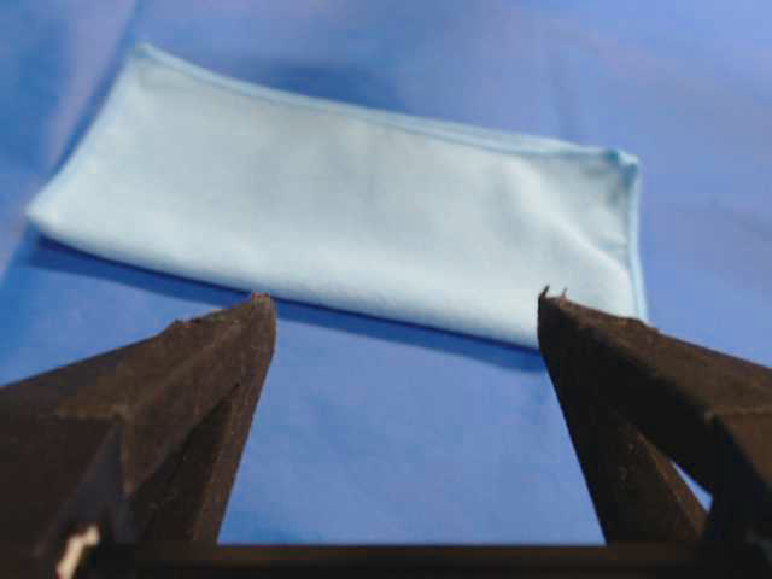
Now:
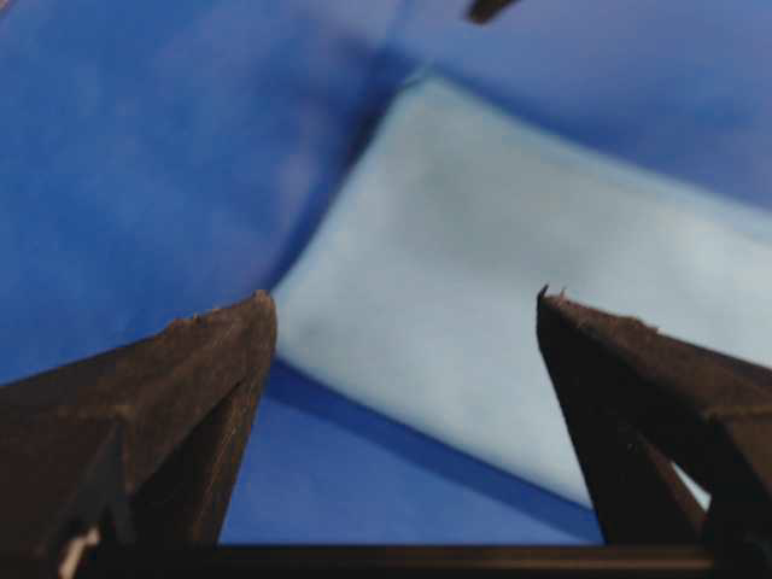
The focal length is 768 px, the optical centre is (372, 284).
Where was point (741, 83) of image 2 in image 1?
[392, 43]
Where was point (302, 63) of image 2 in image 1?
[57, 53]
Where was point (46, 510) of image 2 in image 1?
on the gripper
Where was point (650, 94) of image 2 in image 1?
[326, 54]
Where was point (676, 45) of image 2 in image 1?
[345, 22]
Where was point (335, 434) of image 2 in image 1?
[97, 281]
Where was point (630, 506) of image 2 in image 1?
on the gripper
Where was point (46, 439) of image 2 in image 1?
on the gripper
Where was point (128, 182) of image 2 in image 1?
out of view
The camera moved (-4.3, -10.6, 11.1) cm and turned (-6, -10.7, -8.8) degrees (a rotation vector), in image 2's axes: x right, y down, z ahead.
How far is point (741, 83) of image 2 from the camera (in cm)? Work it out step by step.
Match in image 1: (392, 43)
Lens distortion: small
Corrected for the turn = (392, 43) rotated by (6, 10.7, 8.8) degrees = (587, -39)
Parallax in x = 587 - 741 = -154 px
Pixels from centre = 587 - 372 = 215 px
Depth = (focal length * move right - pixels from centre * move ahead) / parallax = (768 * (-4.3) - 215 * 11.1) / (-154) = (-3302.4 - 2386.5) / (-154) = -5688.9 / (-154) = 36.9 cm
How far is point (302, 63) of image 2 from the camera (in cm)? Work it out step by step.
Match in image 1: (57, 53)
Lens distortion: small
Corrected for the turn = (57, 53) rotated by (6, 10.7, 8.8) degrees = (249, -58)
Parallax in y = -58 - 63 = -121 px
Pixels from centre = -58 - 284 = -342 px
Depth = (focal length * move down - pixels from centre * move ahead) / parallax = (768 * (-10.6) - (-342) * 11.1) / (-121) = (-8140.8 - (-3796.2)) / (-121) = -4344.6 / (-121) = 35.9 cm
